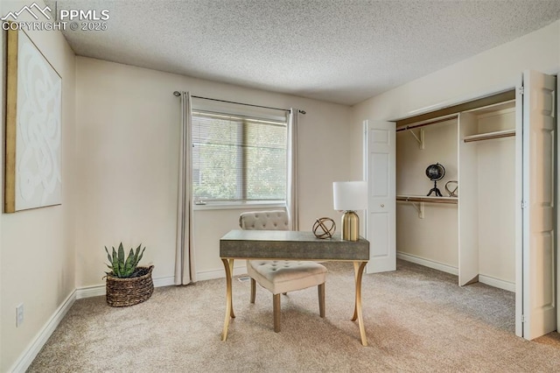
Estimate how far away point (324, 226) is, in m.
2.213
